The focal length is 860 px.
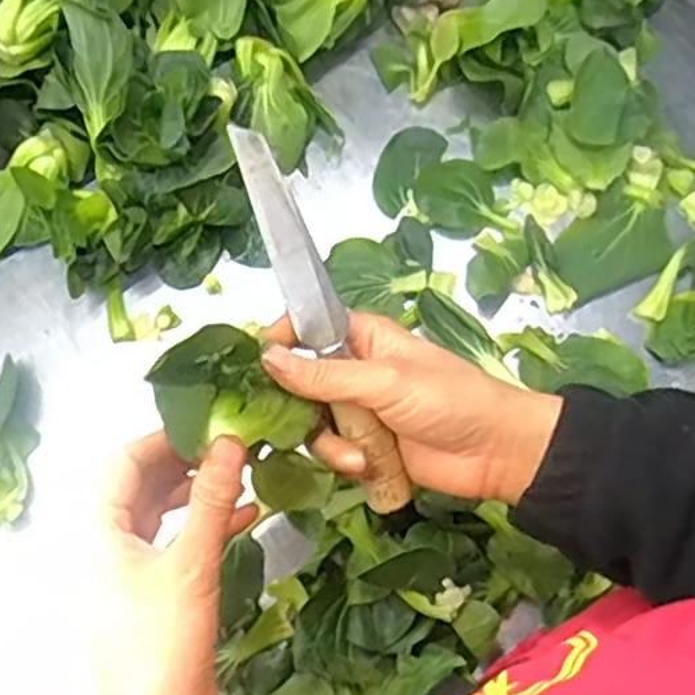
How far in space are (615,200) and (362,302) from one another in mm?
192

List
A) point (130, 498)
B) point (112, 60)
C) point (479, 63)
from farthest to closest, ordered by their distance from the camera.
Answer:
point (479, 63)
point (112, 60)
point (130, 498)

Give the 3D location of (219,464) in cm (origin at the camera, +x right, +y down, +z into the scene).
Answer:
(-5.7, 5.2, 37.4)

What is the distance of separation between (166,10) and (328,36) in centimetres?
12.7

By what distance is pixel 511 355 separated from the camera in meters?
0.578

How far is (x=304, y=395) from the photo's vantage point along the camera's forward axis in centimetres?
40.9

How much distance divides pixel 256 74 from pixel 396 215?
141 millimetres

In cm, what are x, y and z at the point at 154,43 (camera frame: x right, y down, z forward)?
(-14.3, -22.4, 63.3)

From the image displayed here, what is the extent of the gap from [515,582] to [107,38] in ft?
1.430

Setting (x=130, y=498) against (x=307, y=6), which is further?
(x=307, y=6)

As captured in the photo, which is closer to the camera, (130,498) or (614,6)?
(130,498)

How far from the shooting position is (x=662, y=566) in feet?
1.262

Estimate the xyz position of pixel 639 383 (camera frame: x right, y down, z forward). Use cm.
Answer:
(19.1, 2.4, 56.9)

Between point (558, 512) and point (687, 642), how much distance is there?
11.0 centimetres

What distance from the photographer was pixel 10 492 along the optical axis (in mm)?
545

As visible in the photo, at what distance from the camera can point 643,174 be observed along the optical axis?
2.030ft

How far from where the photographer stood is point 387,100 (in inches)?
25.83

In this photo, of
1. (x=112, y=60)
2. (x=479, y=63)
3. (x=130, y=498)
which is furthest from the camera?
(x=479, y=63)

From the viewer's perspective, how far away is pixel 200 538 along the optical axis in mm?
361

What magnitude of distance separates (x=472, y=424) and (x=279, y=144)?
30.4 centimetres

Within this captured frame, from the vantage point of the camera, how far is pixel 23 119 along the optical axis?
0.606m

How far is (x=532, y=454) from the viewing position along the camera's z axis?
400mm

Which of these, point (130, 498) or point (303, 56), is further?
point (303, 56)
